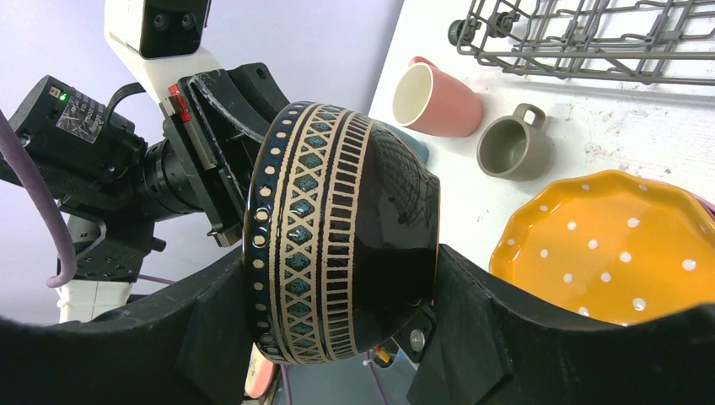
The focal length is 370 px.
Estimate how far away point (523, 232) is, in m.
0.361
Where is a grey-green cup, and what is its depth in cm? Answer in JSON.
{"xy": [505, 155], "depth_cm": 43.0}
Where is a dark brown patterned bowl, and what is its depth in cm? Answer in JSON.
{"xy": [343, 211], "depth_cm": 11.3}
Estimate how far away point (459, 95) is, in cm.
45.7
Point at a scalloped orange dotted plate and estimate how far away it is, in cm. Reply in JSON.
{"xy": [604, 249], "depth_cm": 29.4}
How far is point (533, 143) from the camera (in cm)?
36.8
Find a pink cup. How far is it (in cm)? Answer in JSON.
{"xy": [438, 107], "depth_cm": 44.2}
